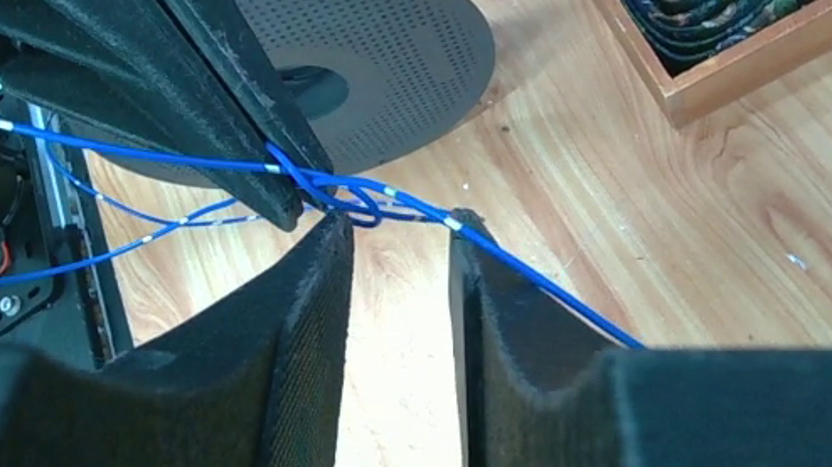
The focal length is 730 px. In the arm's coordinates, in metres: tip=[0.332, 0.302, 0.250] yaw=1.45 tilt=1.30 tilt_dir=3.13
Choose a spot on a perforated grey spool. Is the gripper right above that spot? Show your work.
Perforated grey spool: pixel (357, 17)
Spot straight below the gripper: (594, 352)
Error right in the image ~ -0.064 m
Error up in the image ~ 0.121 m
Image right, in the arm's axes = (cos(yaw), sin(yaw)) = (cos(1.45), sin(1.45)) = (0.121, 0.993)
Image up, in the arm's axes = (-sin(yaw), cos(yaw)) = (-0.993, 0.121)
Move = error right * image right + error up * image up = -0.064 * (0.121, 0.993) + 0.121 * (-0.993, 0.121) = (-0.128, -0.049) m
Target = tip + move = (0.332, 0.302) + (-0.128, -0.049) = (0.204, 0.253) m
Length of the move = sqrt((-0.128)**2 + (-0.049)**2) = 0.137 m
Lined up (within 0.02 m)? 0.137 >= 0.02, so no
